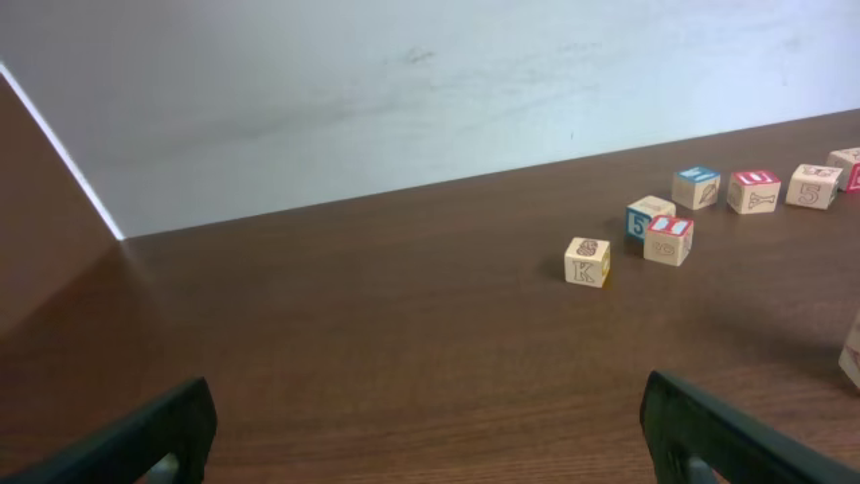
> So is the dog block located at 754,186 left of the fingers, or right of them?
Right
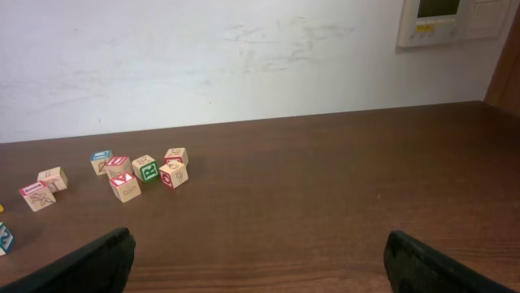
> So is the red-lettered block located at 118,166 left of the fingers, or right of them?
Left
